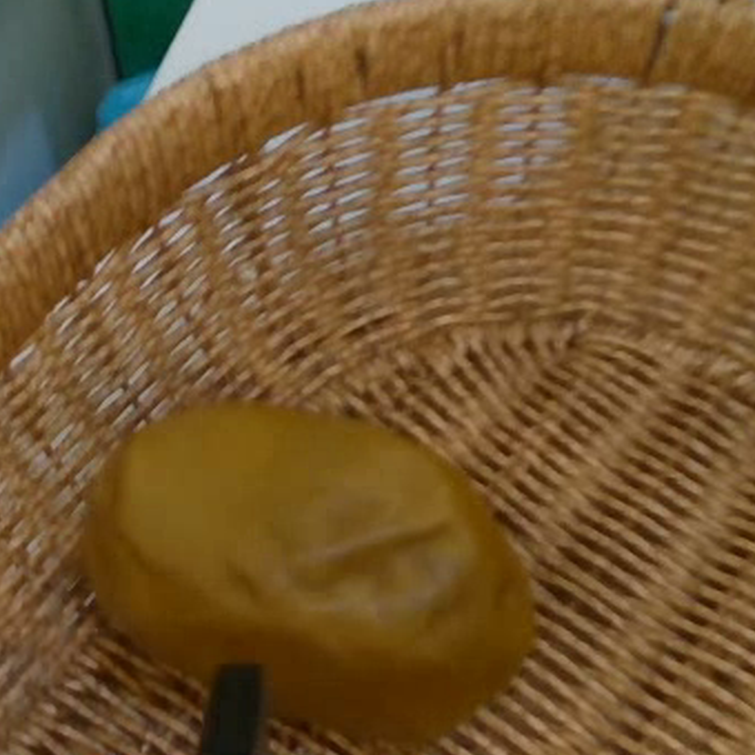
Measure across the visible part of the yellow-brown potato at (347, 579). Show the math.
Actual span ~ 9.0 cm
Edge pixels: (102, 469), (523, 659)
Span in the image = sqrt((523 - 102)**2 + (659 - 469)**2) = 462 px
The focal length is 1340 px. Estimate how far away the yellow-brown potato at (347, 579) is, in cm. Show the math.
Distance = focal length * actual span / span in the image = 1340 * 9.0 / 462 = 26.1 cm
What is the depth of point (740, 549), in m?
0.31
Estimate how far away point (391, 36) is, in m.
0.30
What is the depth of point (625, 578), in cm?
30.3
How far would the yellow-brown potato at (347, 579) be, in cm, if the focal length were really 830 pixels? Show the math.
Distance = focal length * actual span / span in the image = 830 * 9.0 / 462 = 16.2 cm
